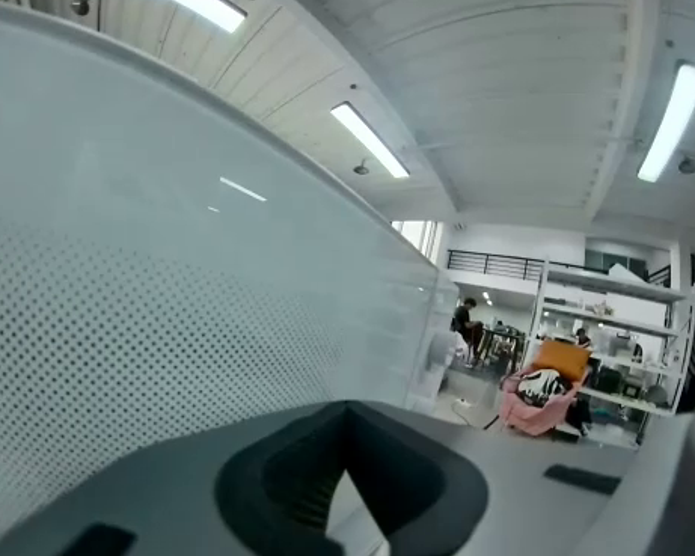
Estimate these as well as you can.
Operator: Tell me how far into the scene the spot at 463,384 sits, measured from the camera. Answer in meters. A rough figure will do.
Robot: 2.8 meters
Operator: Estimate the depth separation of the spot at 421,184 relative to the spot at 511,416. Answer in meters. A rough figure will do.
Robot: 1.6 meters
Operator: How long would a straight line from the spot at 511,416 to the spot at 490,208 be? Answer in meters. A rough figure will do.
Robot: 2.8 meters
